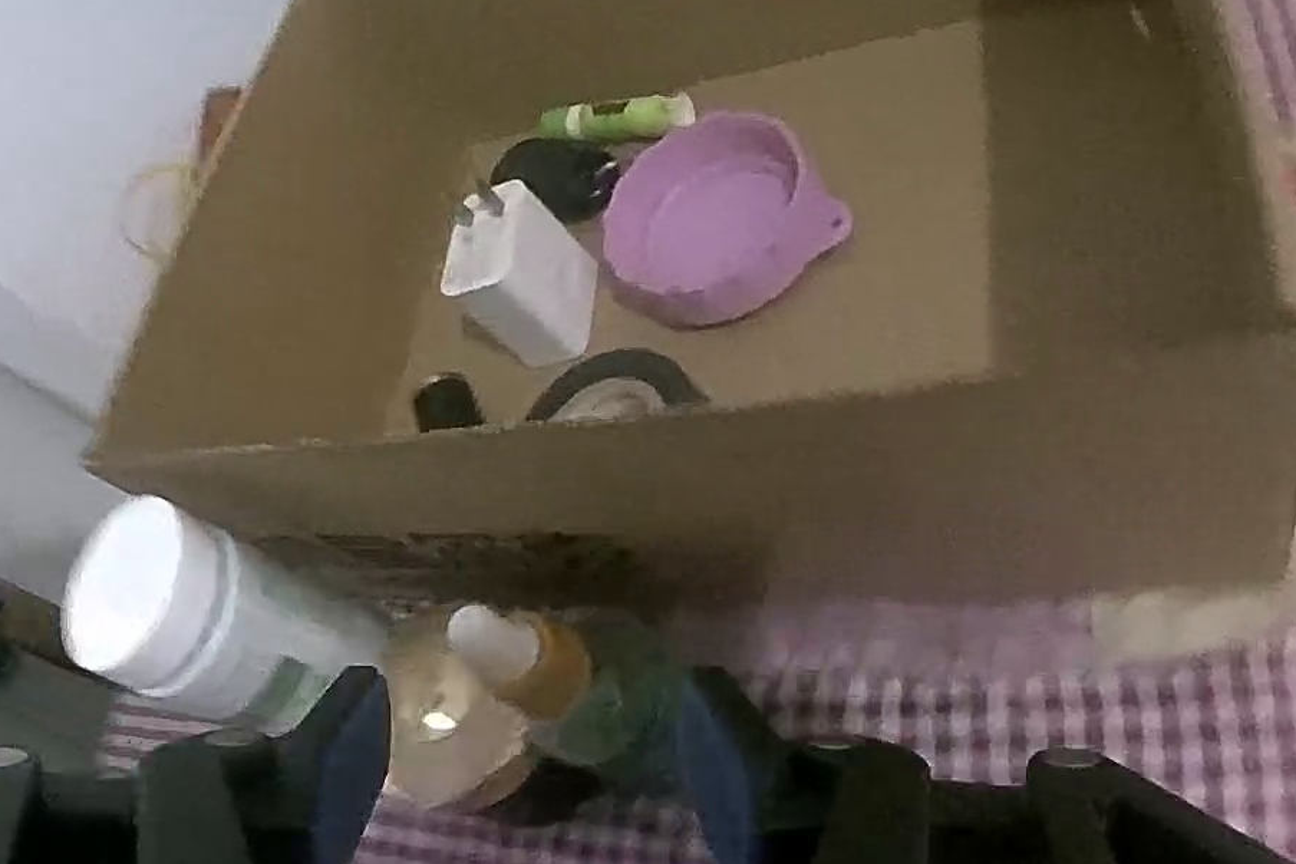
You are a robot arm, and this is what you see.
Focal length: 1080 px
Input: Vertically in the frame, which direction is the white charger from the open cardboard box @ 689,508: down or up?
A: up
B: down
Output: A
Input: Moving the white-capped bottle @ 177,600 horizontally to reach the black tape roll: right or left?
A: right
B: left
Output: A
Input: From the camera's view, to reach the white charger, which way must the white-capped bottle @ 177,600 travel horizontally?
A: left
B: right
Output: B
